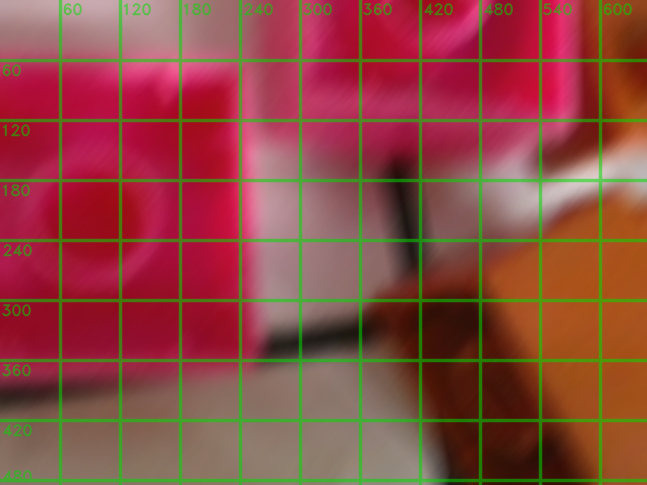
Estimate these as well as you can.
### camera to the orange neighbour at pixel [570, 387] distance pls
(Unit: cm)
9.0

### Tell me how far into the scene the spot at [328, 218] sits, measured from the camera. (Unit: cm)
11.8

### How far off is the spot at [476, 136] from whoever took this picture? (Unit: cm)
10.7

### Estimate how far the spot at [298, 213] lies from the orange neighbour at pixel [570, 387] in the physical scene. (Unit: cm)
4.2

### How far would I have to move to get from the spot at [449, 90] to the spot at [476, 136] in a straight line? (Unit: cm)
0.6

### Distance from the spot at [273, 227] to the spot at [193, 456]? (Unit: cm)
3.0

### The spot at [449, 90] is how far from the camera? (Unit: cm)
10.7

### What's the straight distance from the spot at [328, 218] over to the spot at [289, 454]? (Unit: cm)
3.0

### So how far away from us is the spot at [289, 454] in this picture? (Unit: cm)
11.2

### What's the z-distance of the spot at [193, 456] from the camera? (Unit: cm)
10.8

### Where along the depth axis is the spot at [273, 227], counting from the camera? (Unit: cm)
11.6

